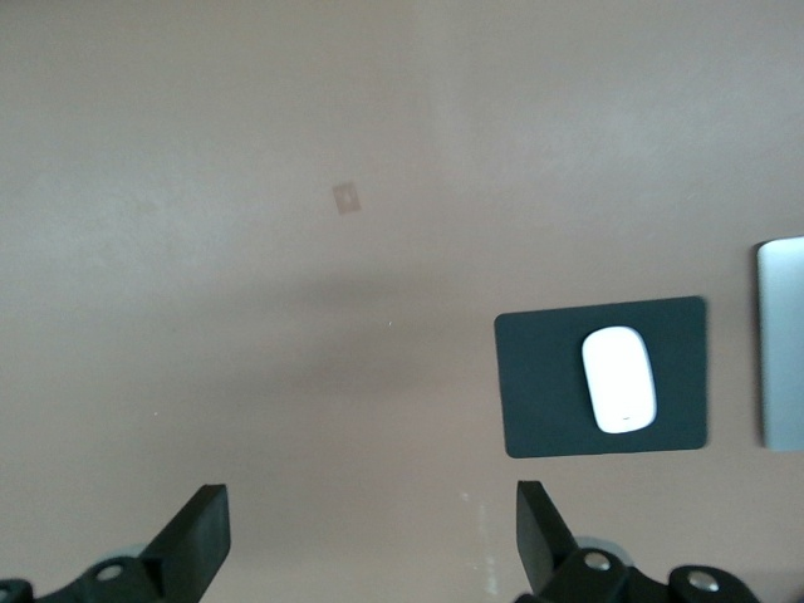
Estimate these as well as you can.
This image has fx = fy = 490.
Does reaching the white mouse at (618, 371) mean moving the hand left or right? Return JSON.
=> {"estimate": "right"}
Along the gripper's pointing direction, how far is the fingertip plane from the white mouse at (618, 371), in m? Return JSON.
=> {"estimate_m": 0.310}
